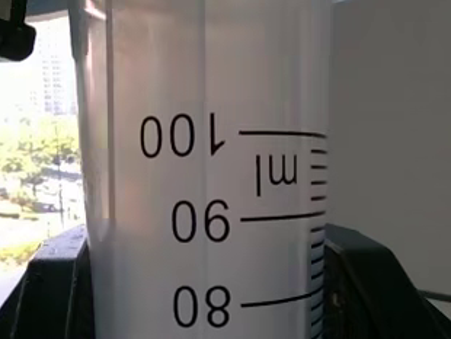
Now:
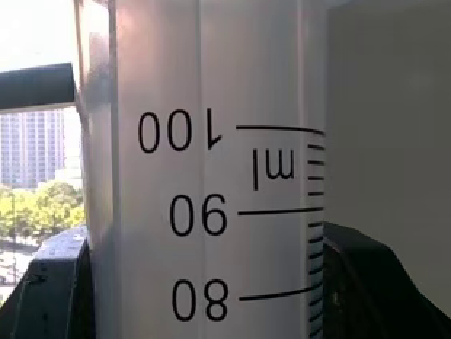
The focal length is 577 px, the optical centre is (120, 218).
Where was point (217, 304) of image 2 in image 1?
moved
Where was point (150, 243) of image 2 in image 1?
moved
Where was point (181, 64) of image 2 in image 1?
moved
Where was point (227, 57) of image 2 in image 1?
moved
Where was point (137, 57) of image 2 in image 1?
moved
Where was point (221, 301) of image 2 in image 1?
moved
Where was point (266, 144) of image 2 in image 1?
moved
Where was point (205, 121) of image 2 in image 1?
moved
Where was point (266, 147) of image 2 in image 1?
moved
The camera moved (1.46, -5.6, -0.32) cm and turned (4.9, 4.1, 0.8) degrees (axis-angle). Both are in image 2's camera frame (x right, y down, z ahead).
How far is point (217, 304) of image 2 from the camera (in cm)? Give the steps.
Same point in image 1: it moved, so can't triangulate
Estimated depth: about 7.1 cm
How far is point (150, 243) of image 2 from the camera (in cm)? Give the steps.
Same point in image 1: it moved, so can't triangulate
Estimated depth: about 7.3 cm
